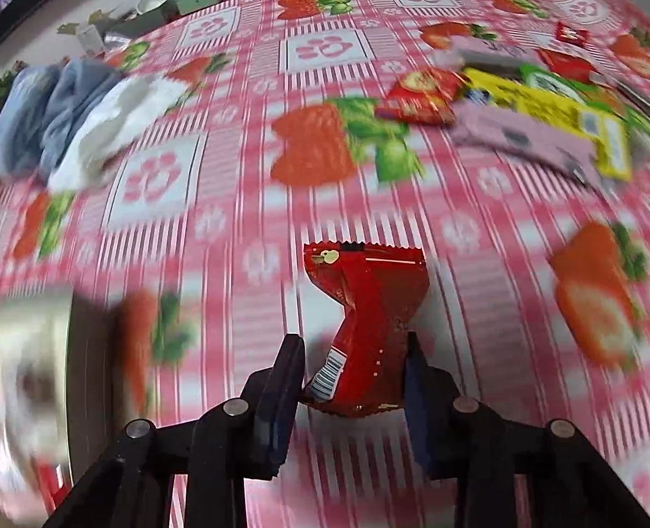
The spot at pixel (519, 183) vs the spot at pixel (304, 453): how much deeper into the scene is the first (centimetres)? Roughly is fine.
4

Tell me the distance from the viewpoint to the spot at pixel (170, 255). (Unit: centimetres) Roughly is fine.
17

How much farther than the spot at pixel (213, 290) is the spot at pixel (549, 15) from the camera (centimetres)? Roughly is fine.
10

